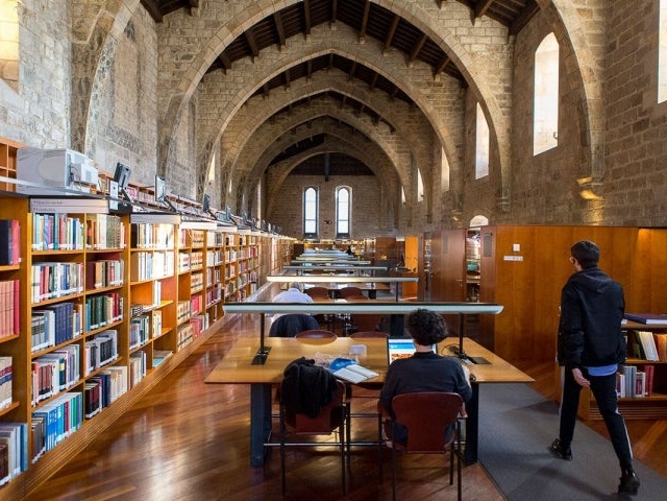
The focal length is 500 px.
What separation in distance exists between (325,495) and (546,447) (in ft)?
5.94

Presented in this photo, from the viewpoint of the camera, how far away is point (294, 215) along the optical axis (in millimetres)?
29207

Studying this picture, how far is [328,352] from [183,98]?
7854 millimetres

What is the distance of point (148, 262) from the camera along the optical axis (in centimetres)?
546

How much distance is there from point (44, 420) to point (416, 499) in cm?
248

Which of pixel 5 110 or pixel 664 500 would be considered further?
pixel 5 110

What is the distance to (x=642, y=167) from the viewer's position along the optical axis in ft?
20.1

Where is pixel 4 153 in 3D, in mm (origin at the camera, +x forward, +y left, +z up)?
(3877, 2500, 733)

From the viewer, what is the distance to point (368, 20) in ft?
40.0

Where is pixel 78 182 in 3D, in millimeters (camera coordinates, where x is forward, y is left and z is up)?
(4263, 2138, 573)

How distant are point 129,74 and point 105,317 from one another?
593 cm

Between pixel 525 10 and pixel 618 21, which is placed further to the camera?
pixel 525 10

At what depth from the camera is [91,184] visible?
494 centimetres

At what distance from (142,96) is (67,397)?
702 cm

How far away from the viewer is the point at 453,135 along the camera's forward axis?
13329mm

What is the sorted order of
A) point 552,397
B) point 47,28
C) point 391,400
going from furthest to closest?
point 47,28 > point 552,397 > point 391,400

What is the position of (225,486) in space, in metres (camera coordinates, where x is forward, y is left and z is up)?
(3.25, 0.69, -1.52)

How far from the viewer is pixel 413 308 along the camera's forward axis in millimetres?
3489

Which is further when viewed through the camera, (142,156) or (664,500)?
(142,156)

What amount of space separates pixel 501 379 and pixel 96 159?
6.46 meters

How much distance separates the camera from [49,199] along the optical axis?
10.4ft

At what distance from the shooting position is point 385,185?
82.2 ft

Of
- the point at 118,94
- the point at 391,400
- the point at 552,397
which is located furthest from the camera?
the point at 118,94
